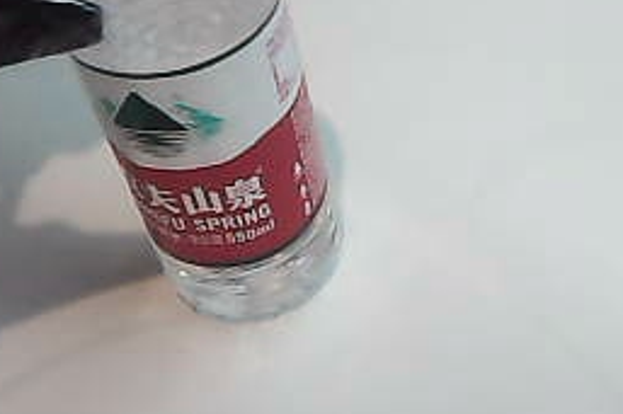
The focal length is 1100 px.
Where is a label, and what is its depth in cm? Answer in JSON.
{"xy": [216, 148], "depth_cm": 30.6}
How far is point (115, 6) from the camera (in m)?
0.267
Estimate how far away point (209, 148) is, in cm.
30.5
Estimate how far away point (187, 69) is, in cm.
28.3
